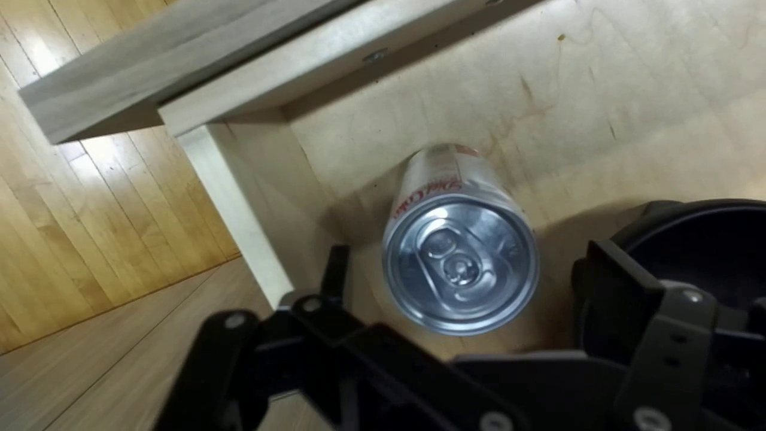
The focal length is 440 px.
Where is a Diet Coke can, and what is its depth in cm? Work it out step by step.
Location: (461, 258)
Opposite edges: (386, 278), (518, 207)
Span in the image = √((518 - 386)² + (278 - 207)²) = 150 px
Actual span ≈ 5.1 cm
Distance = focal length · actual span / span in the image = 440 · 5.1 / 150 = 15.0 cm
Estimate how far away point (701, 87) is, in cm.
21.9
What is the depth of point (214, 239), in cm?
104.6
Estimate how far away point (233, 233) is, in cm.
17.2
